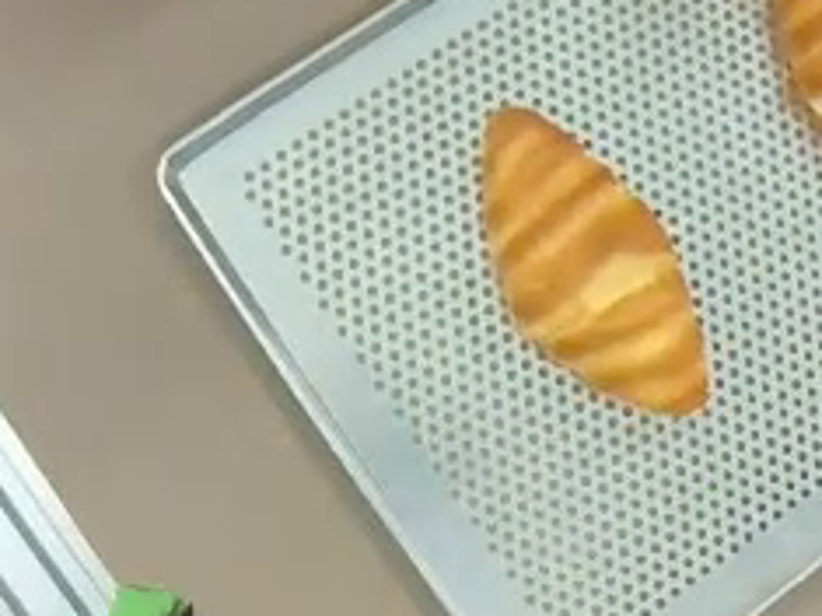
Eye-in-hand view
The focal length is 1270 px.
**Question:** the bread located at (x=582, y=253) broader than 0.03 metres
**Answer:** Yes

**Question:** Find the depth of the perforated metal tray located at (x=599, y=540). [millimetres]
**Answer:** Roughly 535 millimetres

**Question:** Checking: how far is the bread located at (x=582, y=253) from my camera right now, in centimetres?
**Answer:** Roughly 49.7 centimetres

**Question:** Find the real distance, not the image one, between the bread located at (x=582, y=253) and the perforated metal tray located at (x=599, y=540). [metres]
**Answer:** Roughly 0.129 metres

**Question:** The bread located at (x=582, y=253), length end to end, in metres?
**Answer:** Roughly 0.126 metres

